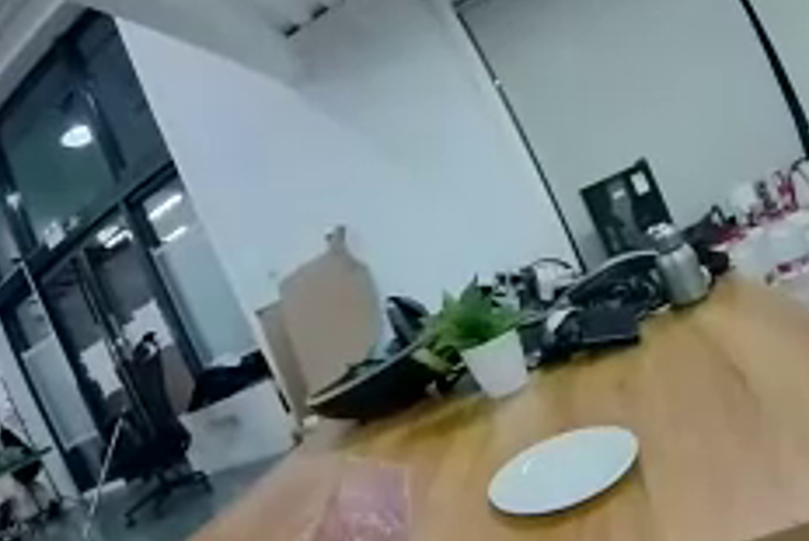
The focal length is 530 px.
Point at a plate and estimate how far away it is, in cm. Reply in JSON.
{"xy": [566, 469], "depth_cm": 50.5}
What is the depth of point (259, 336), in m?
3.968
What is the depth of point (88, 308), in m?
4.597
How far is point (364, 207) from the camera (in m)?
3.640
